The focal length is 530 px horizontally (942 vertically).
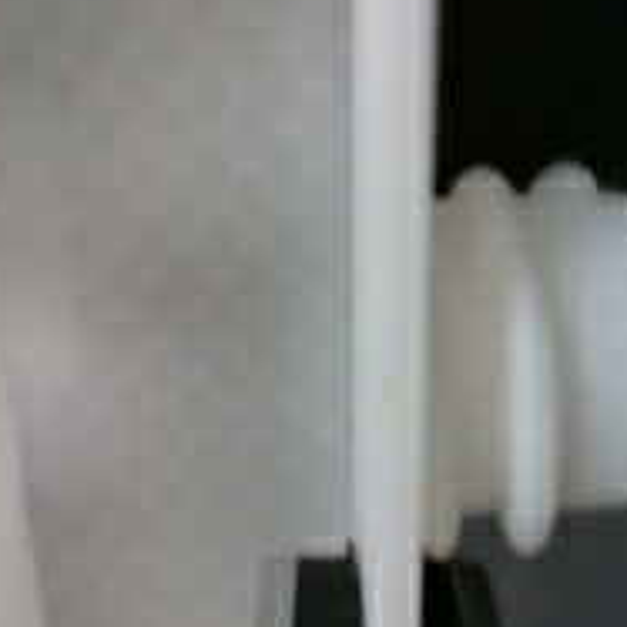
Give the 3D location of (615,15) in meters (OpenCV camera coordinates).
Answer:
(0.047, -0.026, 0.081)

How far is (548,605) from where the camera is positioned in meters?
0.101

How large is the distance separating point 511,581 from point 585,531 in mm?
15

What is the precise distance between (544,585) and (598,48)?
2.20 inches

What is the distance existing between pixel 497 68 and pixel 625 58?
2.0 centimetres

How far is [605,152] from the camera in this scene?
0.086 metres

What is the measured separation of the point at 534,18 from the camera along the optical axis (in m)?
0.082

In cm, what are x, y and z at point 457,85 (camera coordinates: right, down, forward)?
(2.3, -2.1, 8.5)

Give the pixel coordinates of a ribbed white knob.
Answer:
(558,350)

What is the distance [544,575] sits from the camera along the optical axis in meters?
0.100

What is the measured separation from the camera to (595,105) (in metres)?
0.084

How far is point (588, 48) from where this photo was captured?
83 mm

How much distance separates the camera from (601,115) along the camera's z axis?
0.277 feet

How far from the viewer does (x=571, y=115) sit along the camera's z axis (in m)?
0.085
